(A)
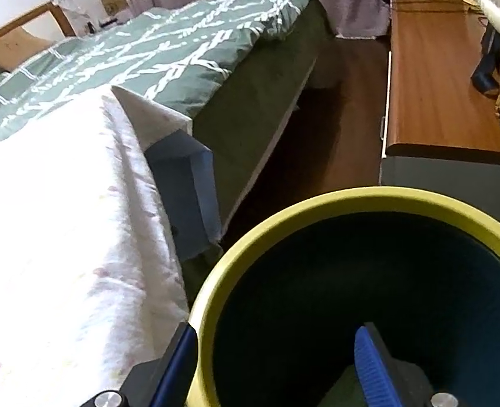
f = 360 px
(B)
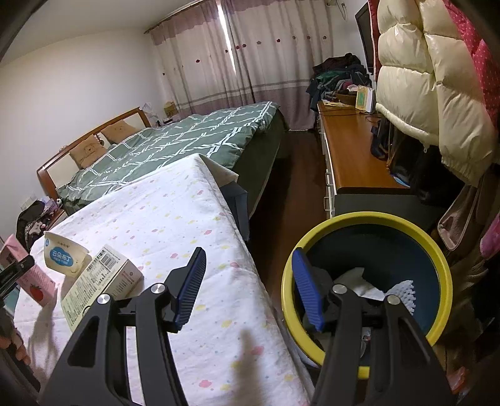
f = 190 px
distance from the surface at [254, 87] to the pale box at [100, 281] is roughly 120.1 inches
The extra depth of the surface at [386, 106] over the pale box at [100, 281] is 6.8 inches.
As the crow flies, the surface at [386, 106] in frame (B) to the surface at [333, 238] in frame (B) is 13.9 inches.
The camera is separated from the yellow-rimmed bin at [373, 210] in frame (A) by 10.6 inches.
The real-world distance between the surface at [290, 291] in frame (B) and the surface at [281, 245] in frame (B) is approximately 41.1 inches.
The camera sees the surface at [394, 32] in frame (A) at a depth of 37.3 inches.
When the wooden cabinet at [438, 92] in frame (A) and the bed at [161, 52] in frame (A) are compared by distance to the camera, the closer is the wooden cabinet.
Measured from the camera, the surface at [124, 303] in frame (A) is 7.7 inches away.
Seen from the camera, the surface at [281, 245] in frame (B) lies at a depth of 47.8 inches.
